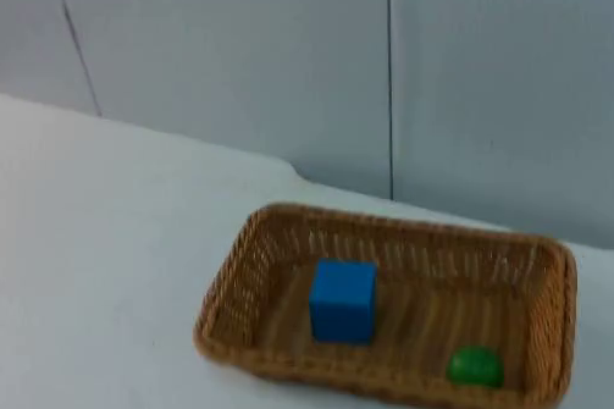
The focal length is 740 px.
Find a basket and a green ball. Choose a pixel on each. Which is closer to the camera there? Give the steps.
Basket: at (455, 288), depth ~ 68.1 cm
Green ball: at (474, 365), depth ~ 56.9 cm
Depths: 56.9 < 68.1
Closer: green ball
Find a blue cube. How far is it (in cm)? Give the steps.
Pixel: (341, 300)
Edges: (340, 341), (344, 261)
Size in the image = sqrt((344 - 340)**2 + (341 - 261)**2) = 80 px
Real size ~ 6.9 cm
Depth = focal length * real size / size in the image = 740 * 6.9 / 80 = 63.8 cm
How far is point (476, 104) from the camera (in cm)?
71.6
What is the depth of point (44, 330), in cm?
68.2
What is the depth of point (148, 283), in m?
0.723
